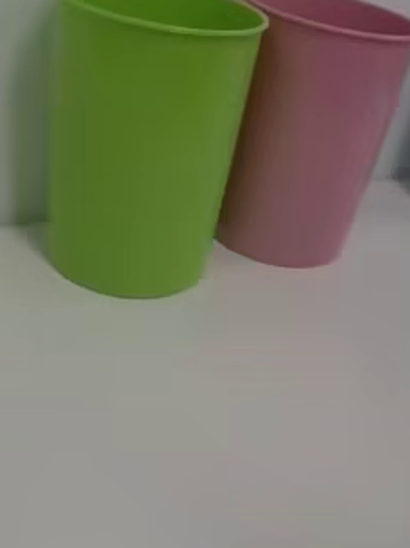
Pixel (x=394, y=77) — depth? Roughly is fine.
0.62 metres
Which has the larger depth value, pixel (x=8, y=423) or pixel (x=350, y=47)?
pixel (x=350, y=47)
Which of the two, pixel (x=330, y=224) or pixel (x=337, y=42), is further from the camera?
pixel (x=330, y=224)
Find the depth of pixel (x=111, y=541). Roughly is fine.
0.37 metres
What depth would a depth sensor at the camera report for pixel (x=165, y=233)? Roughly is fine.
0.57 metres
